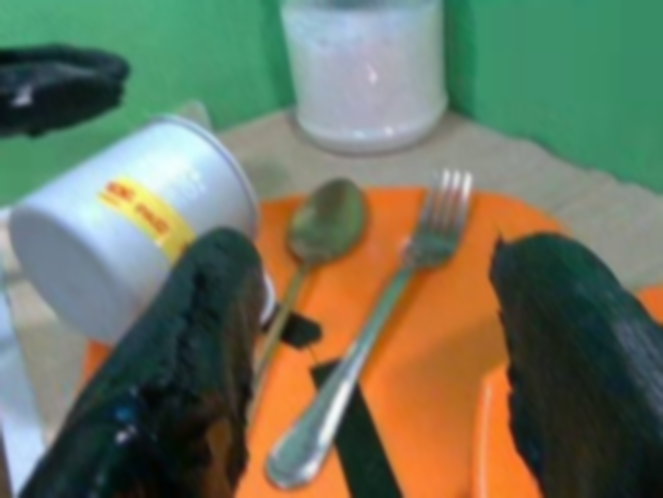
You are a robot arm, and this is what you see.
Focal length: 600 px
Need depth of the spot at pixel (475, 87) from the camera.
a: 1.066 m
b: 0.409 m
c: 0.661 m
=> b
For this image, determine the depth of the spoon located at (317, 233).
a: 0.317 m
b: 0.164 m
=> a
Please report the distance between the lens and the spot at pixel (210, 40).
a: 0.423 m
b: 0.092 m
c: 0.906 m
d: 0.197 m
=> a
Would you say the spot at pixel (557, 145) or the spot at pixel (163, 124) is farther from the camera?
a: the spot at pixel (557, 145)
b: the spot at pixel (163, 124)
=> a
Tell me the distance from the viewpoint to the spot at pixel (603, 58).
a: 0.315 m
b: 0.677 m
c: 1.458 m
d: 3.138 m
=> a
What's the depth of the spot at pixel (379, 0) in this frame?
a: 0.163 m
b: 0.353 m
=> b
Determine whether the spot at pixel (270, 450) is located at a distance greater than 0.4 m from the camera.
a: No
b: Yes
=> a
